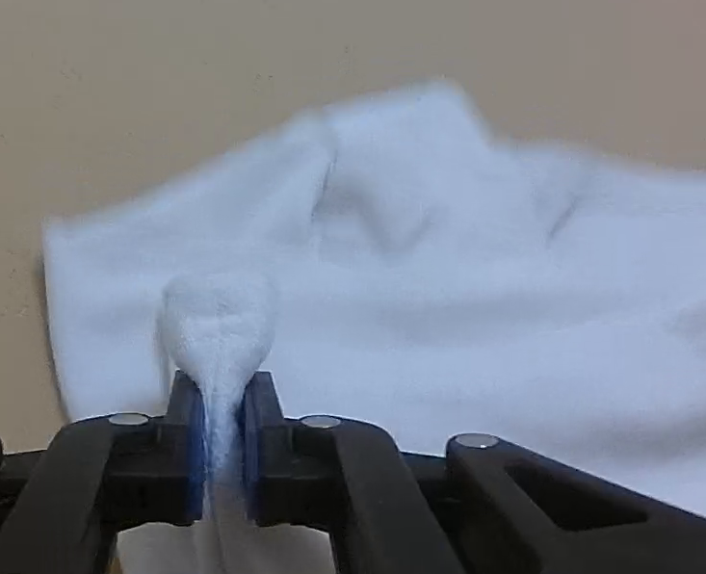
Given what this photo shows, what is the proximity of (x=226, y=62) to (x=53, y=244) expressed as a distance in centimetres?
14.0

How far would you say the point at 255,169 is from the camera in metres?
0.24

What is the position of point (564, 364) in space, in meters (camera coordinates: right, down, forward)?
(0.072, 0.027, 0.237)

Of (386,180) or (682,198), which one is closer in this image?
(386,180)

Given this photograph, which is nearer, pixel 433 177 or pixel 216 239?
pixel 216 239

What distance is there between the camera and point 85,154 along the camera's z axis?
25.5cm

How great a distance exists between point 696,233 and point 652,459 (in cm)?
14.3

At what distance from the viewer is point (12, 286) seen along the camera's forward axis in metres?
0.21

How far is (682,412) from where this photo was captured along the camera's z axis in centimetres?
24.1

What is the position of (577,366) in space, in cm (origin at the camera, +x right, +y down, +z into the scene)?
(7.7, 2.8, 23.8)

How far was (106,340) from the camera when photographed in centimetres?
19.6

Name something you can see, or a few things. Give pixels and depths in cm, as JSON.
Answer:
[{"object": "white garment", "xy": [534, 303], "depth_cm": 24.9}]

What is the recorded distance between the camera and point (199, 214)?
226mm

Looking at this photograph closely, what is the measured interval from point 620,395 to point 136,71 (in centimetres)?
23.5

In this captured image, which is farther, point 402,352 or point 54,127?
point 54,127

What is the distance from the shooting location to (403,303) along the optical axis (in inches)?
9.02

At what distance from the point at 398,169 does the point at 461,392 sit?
86 millimetres

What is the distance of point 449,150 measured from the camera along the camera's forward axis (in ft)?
0.89
